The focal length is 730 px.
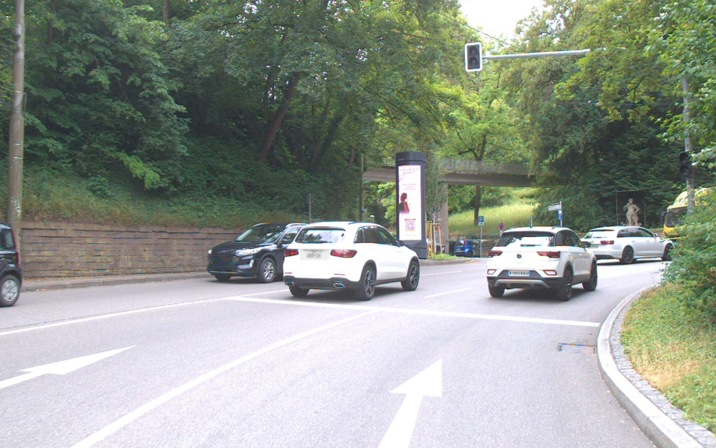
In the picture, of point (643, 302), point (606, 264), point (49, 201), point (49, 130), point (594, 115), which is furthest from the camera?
point (594, 115)

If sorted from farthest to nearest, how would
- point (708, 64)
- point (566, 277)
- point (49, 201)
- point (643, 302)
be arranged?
point (49, 201) → point (566, 277) → point (643, 302) → point (708, 64)

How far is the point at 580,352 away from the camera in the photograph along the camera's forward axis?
958 cm

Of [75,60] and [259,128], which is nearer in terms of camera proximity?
[75,60]

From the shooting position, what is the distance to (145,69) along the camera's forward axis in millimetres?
23230

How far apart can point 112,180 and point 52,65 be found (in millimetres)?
4576

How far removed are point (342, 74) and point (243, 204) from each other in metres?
7.34

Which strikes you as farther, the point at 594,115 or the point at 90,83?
the point at 594,115

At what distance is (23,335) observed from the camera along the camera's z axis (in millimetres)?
9519

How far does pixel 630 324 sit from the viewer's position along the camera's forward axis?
36.0ft

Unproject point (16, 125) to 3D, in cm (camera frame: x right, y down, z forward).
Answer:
(-940, -258, 1967)

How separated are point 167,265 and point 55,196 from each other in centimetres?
456

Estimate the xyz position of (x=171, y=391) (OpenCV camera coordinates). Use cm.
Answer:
(-171, 146, 661)

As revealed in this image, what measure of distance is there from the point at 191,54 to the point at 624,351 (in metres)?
18.7

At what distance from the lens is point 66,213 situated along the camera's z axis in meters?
21.5

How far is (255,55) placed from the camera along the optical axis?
80.4ft

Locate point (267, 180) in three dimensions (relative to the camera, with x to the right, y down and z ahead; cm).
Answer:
(-386, -175, 3062)

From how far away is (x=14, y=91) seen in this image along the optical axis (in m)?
21.3

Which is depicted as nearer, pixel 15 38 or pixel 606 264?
pixel 15 38

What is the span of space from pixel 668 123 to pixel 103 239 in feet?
59.4

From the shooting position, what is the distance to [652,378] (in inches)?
281

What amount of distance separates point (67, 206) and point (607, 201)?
42658 mm

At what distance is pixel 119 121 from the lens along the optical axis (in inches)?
977
